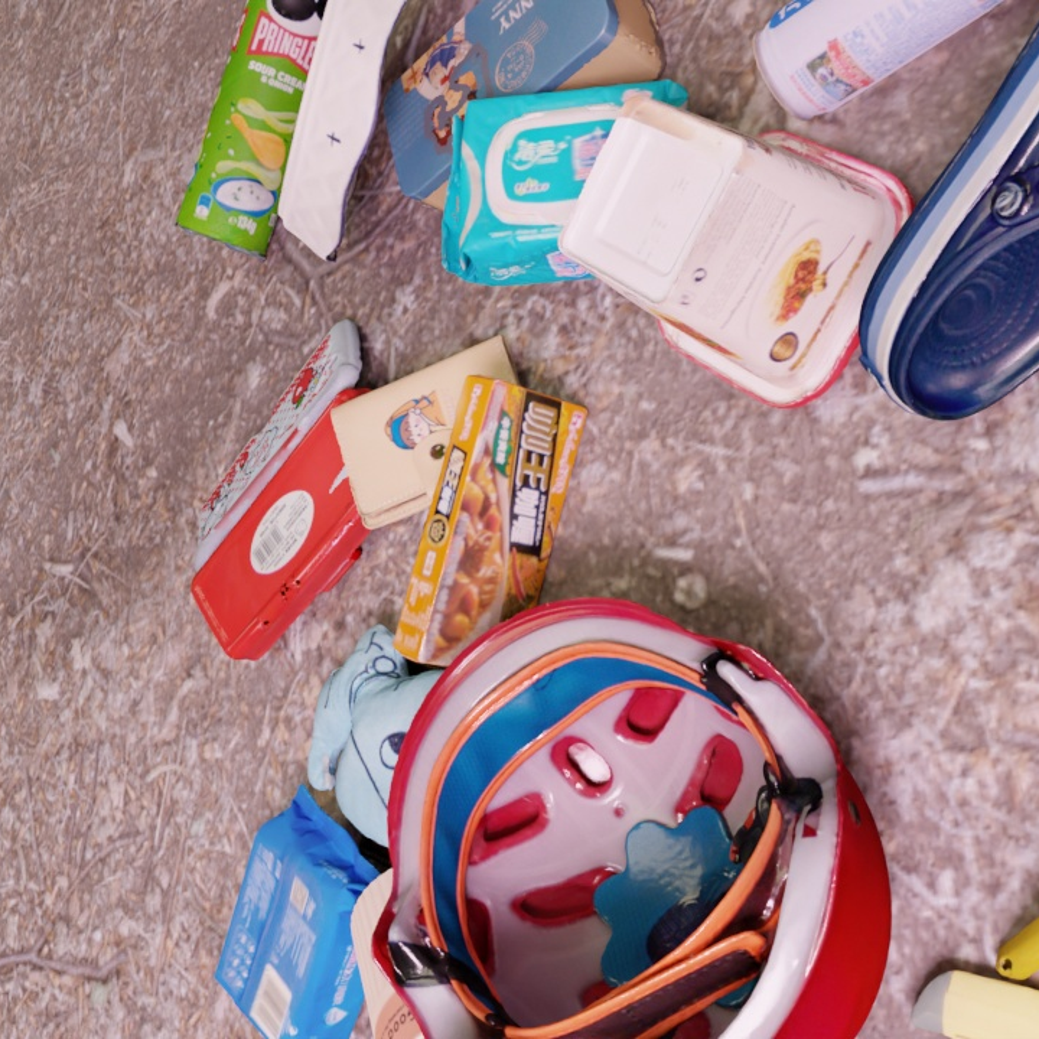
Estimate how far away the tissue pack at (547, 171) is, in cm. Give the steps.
Endpoints: (466, 106), (684, 104)
Real size ~ 11.5 cm
Size in pixels = sqrt((684 - 466)**2 + (106 - 104)**2) = 218 px
Focal length ~ 1320 px
Distance from the camera = focal length * real size / size in pixels = 1320 * 11.5 / 218 = 69.6 cm
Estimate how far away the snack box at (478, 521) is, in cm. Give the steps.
Endpoints: (520, 386), (445, 666)
Real size ~ 15.6 cm
Size in pixels = sqrt((520 - 445)**2 + (666 - 386)**2) = 290 px
Distance from the camera = focal length * real size / size in pixels = 1320 * 15.6 / 290 = 71.0 cm
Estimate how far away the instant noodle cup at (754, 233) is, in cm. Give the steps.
Endpoints: (567, 219), (858, 338)
Real size ~ 14.2 cm
Size in pixels = sqrt((858 - 567)**2 + (338 - 219)**2) = 314 px
Distance from the camera = focal length * real size / size in pixels = 1320 * 14.2 / 314 = 59.7 cm
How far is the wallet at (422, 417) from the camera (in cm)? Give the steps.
Endpoints: (341, 457), (516, 381)
Real size ~ 11.1 cm
Size in pixels = sqrt((516 - 341)**2 + (457 - 381)**2) = 191 px
Distance from the camera = focal length * real size / size in pixels = 1320 * 11.1 / 191 = 76.7 cm
